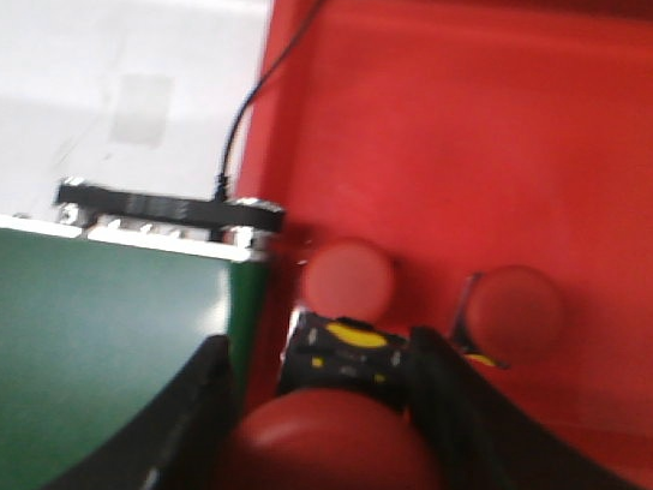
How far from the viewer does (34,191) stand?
0.331 m

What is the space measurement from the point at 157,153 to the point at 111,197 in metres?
0.065

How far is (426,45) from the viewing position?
1.072 feet

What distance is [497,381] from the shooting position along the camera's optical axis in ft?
0.986

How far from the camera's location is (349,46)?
33.0 centimetres

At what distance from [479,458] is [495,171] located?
259 mm

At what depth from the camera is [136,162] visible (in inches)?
13.00

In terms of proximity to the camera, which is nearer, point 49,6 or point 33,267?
point 33,267

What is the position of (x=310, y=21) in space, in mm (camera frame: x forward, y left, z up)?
(318, 9, 122)

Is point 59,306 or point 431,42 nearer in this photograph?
point 59,306

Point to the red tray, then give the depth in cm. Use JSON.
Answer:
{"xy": [513, 123], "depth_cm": 31.8}

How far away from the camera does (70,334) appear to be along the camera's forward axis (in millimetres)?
251

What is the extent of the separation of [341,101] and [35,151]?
0.177 meters

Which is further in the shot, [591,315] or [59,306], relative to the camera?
[591,315]

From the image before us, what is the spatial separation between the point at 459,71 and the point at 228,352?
0.261m

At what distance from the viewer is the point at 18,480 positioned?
0.246 metres

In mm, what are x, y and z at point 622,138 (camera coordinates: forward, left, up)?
(313, -155, 56)

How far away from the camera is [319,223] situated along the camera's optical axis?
31.6 cm
